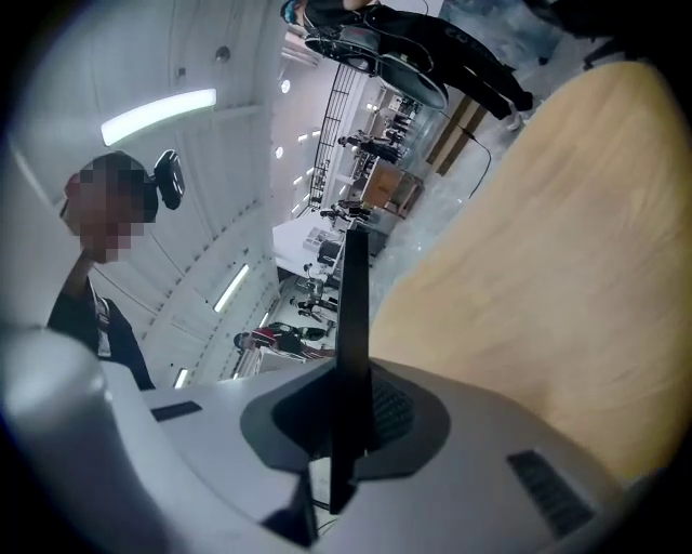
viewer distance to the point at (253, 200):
9.2 feet
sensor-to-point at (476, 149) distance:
3.1 feet
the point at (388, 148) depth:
9.8 feet
